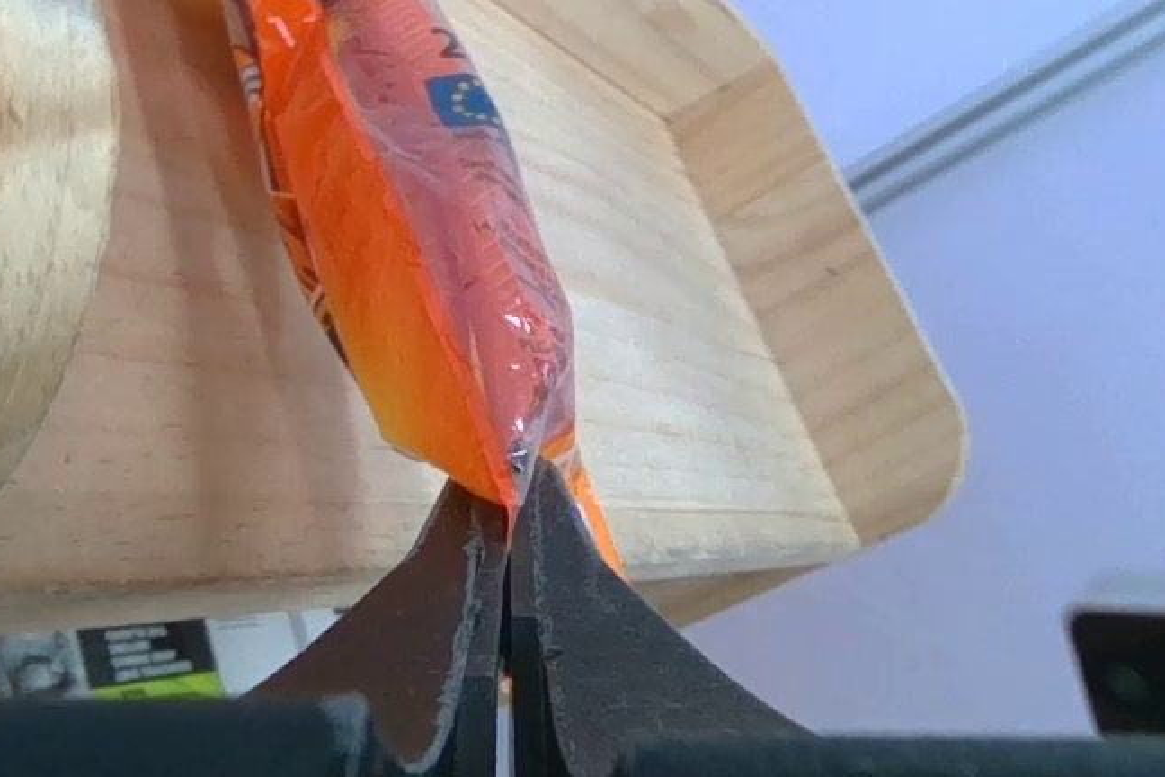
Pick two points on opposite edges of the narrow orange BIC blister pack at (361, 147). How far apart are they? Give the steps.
True size ≈ 3.2 cm
Edge pixels: (268, 186), (489, 95)
Apparent size = √((489 - 268)² + (186 - 95)²) = 239 px
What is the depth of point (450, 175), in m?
0.147
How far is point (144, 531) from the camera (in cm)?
15.1
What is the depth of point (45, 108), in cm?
9.6
